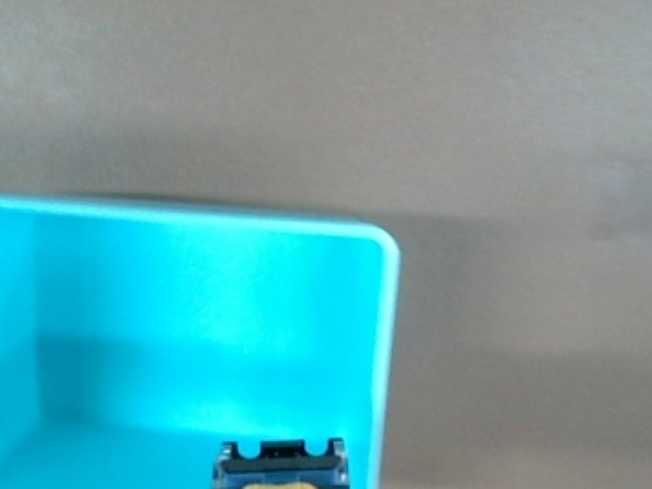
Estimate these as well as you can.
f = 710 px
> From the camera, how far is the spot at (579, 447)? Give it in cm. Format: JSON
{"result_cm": 28.2}
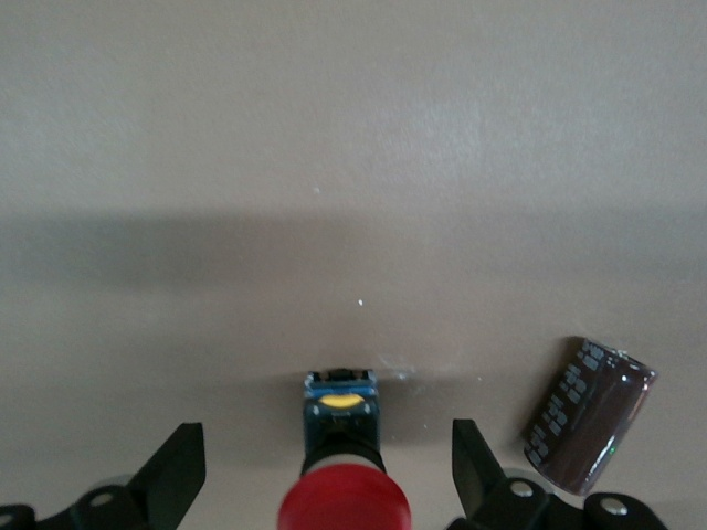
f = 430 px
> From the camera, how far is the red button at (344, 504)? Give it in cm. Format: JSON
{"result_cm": 11.9}
